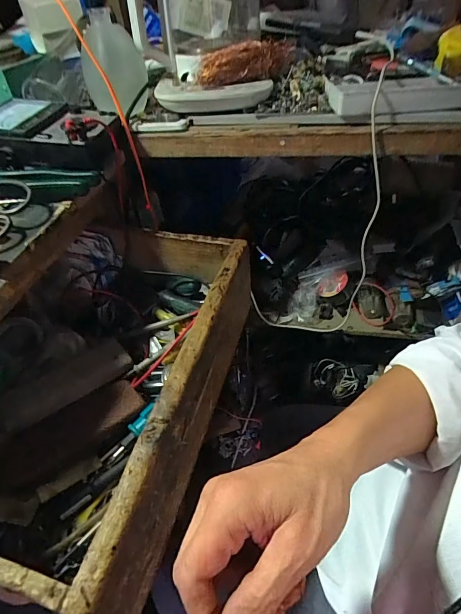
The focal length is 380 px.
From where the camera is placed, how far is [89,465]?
1.281 feet

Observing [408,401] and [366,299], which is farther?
[366,299]

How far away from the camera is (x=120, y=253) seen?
54.5 cm

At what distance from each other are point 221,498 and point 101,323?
36.0 centimetres

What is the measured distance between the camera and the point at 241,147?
1.711 ft

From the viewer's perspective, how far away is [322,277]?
2.566 ft

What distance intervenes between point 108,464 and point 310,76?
1.874 feet

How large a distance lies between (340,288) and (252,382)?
0.37 metres

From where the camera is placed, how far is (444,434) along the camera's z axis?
325 mm

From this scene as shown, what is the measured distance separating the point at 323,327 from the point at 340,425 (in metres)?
0.52

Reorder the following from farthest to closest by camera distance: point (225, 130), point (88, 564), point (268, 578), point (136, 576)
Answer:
point (225, 130) → point (136, 576) → point (88, 564) → point (268, 578)

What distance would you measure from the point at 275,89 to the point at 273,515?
537 mm

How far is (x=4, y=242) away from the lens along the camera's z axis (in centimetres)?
38.6

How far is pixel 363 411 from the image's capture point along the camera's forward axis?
0.30 meters

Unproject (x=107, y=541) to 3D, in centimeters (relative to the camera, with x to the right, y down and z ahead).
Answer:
(-8.5, 16.2, 26.5)

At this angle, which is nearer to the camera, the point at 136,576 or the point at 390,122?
the point at 136,576

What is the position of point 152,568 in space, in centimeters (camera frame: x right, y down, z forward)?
(-6.9, 23.0, 33.7)

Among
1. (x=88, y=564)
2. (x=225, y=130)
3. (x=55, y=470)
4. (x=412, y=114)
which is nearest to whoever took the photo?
(x=88, y=564)

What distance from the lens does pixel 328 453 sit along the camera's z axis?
262mm

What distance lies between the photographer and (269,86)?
1.763 feet

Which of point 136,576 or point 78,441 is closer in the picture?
point 136,576

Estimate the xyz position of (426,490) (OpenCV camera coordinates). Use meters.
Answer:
(0.183, 0.171, 0.357)

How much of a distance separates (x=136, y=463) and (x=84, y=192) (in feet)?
0.98
